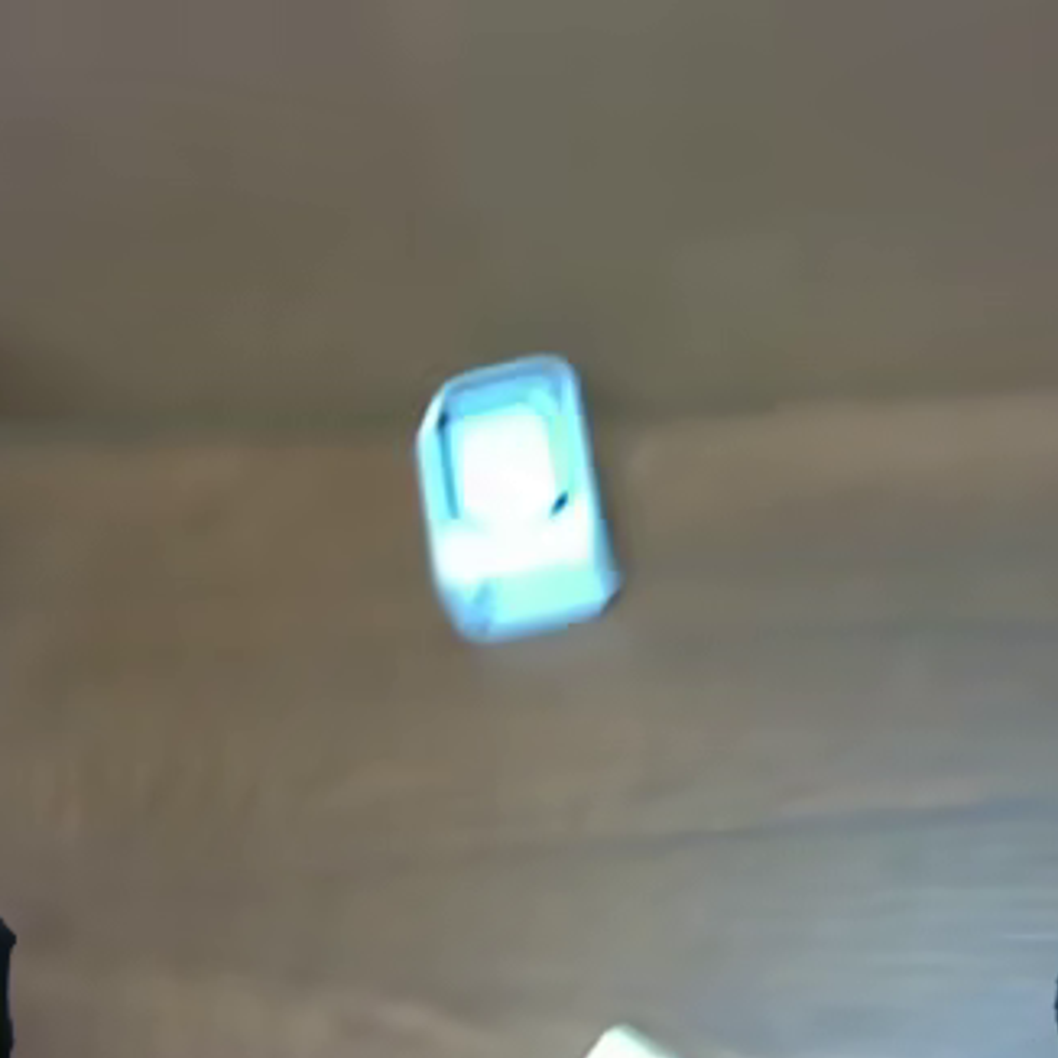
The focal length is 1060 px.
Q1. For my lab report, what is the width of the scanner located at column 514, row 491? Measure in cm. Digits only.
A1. 9.8

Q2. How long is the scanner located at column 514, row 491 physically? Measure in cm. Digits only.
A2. 15.1

